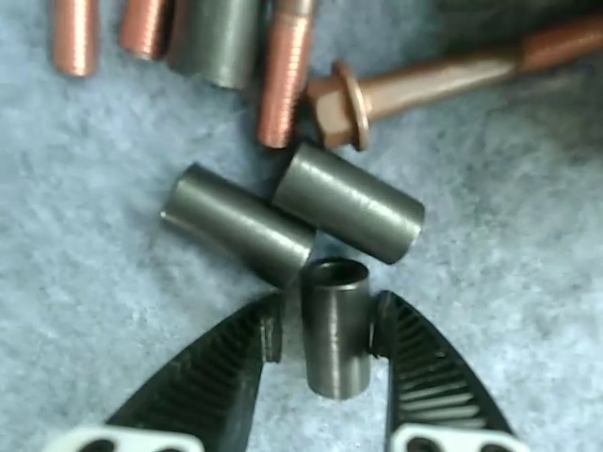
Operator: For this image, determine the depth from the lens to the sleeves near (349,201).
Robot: Roughly 10 cm.
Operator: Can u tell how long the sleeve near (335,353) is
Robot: I'd guess 4 cm.
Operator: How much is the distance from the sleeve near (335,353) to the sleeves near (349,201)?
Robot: Roughly 4 cm.
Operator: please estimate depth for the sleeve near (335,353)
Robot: That's 11 cm.
